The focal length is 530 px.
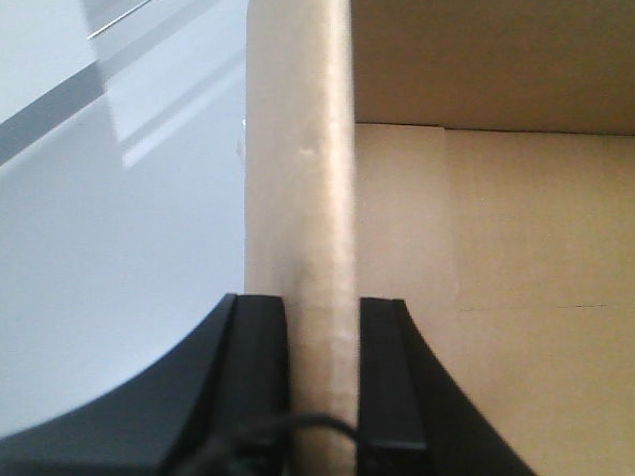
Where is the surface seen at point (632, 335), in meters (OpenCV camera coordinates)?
(0.210, 0.065, 0.360)

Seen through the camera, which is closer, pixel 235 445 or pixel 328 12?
pixel 235 445

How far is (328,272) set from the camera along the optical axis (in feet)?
0.320

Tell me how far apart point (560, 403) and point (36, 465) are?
33.7 cm

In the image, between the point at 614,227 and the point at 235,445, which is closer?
the point at 235,445

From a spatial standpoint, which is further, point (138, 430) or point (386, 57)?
point (386, 57)

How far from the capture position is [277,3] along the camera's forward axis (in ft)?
0.465

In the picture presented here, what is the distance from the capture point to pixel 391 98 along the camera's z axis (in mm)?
318

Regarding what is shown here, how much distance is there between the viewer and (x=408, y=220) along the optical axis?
1.117ft

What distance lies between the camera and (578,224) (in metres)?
0.368

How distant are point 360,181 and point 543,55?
0.430 feet

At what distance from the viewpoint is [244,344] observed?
9.4 centimetres

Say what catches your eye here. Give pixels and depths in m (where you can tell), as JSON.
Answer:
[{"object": "box", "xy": [511, 252], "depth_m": 0.349}, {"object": "thin black cable", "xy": [296, 426]}]

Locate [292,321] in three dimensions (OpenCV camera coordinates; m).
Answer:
(-0.005, 0.016, 0.101)

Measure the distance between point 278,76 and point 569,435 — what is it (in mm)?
299

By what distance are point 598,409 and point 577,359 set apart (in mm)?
31

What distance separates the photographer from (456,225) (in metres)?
0.355

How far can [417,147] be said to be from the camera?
362mm
